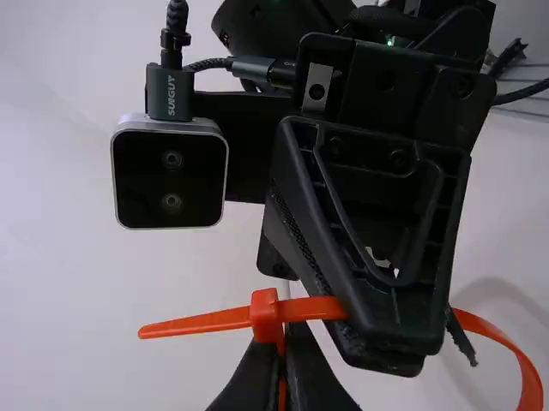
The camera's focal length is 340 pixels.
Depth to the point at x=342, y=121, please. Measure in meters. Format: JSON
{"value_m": 0.120}
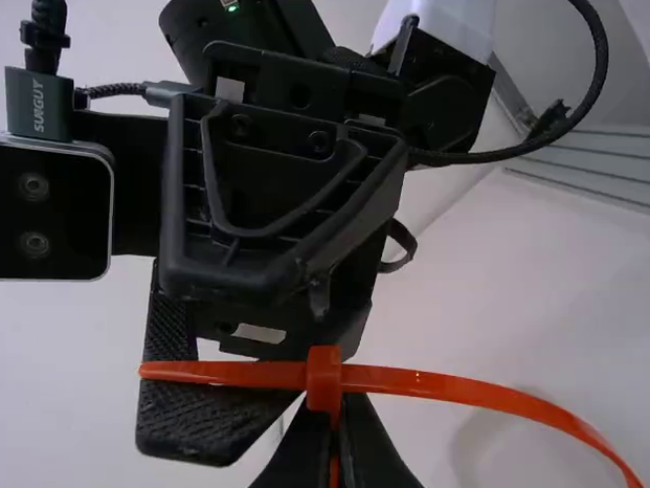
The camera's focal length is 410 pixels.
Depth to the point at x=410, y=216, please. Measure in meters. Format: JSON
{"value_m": 0.943}
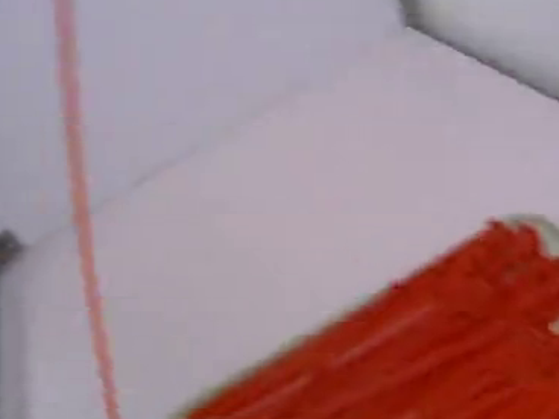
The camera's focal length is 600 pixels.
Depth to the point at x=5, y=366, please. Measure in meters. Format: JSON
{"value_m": 0.646}
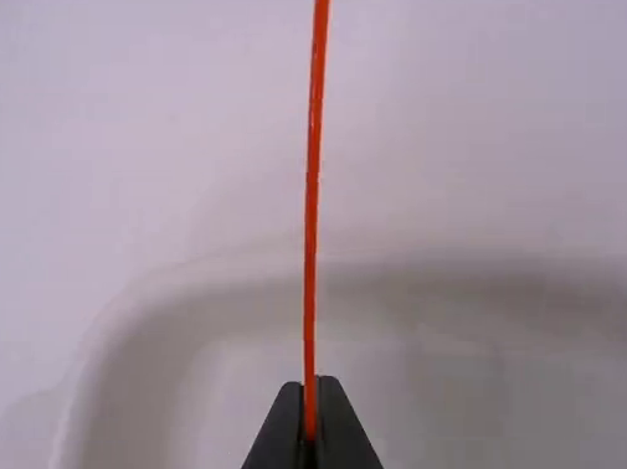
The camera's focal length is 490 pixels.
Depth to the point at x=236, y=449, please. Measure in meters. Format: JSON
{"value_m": 0.168}
